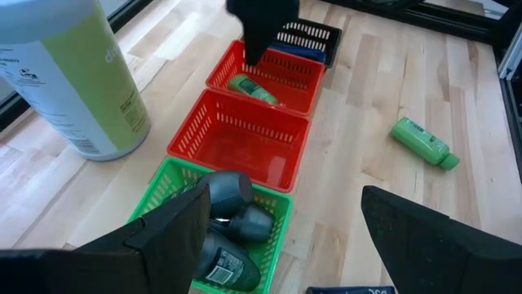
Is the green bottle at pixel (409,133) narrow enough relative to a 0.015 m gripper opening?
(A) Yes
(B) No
B
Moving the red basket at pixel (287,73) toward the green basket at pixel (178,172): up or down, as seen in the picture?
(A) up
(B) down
B
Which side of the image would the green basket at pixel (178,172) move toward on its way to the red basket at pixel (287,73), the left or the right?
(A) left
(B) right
B
